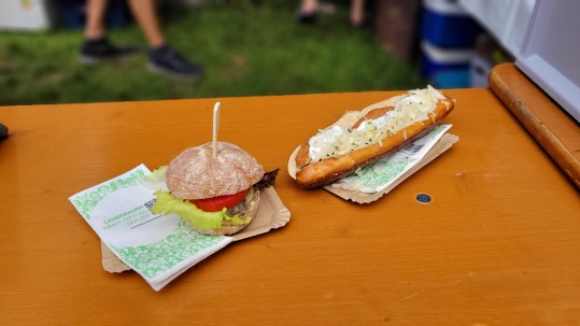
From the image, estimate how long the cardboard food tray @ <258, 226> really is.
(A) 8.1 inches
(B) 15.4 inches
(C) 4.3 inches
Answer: (A) 8.1 inches
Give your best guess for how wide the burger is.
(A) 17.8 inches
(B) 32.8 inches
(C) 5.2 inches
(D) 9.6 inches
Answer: (C) 5.2 inches
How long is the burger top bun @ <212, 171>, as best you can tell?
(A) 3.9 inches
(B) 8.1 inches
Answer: (A) 3.9 inches
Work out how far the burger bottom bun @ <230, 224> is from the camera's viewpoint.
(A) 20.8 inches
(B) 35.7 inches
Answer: (B) 35.7 inches
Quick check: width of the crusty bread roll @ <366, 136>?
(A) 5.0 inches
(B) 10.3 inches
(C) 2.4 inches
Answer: (C) 2.4 inches
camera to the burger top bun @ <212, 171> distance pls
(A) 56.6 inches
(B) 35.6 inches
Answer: (B) 35.6 inches
